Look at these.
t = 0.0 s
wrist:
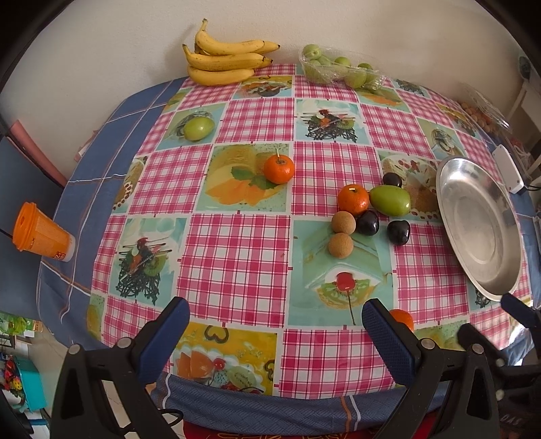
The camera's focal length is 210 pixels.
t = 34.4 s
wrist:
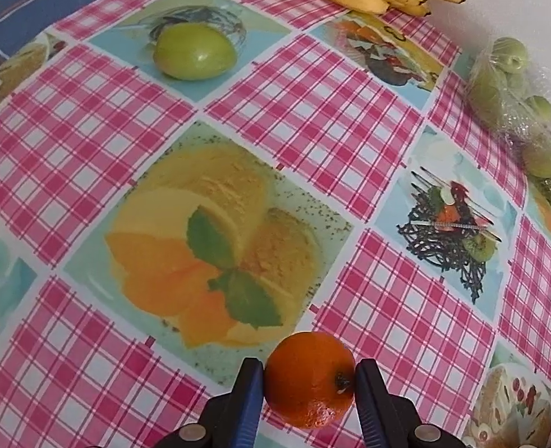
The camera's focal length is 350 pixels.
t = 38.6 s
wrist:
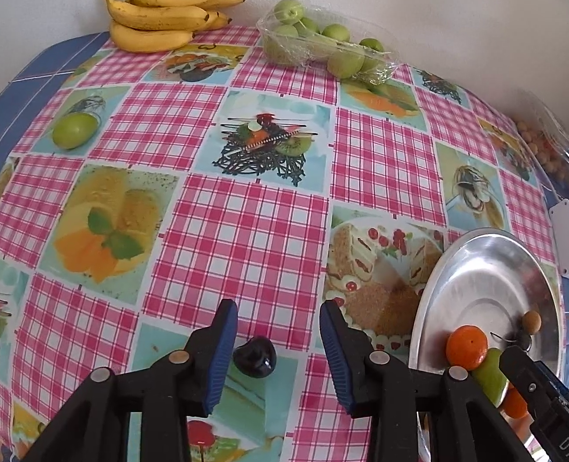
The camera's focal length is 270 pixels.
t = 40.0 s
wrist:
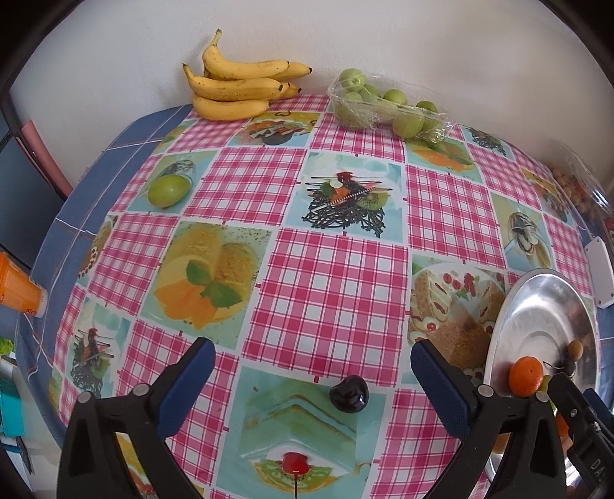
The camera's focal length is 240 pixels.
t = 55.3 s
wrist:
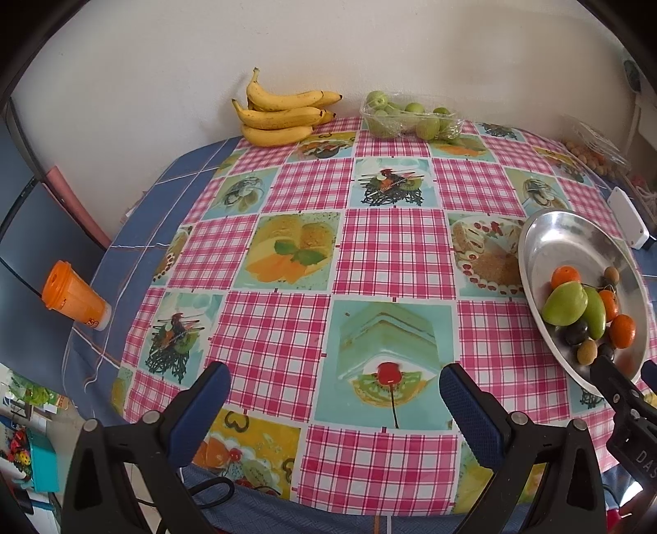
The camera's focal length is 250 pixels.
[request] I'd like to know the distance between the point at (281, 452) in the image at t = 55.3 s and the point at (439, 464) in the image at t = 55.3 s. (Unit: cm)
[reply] 12.7
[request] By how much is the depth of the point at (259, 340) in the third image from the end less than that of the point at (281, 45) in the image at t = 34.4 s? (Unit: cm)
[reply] 8.6
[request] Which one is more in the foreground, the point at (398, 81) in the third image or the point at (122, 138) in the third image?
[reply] point at (122, 138) in the third image
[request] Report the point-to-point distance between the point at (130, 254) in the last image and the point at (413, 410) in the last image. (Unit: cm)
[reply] 52.7
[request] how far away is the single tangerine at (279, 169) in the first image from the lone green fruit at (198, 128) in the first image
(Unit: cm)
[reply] 15.8
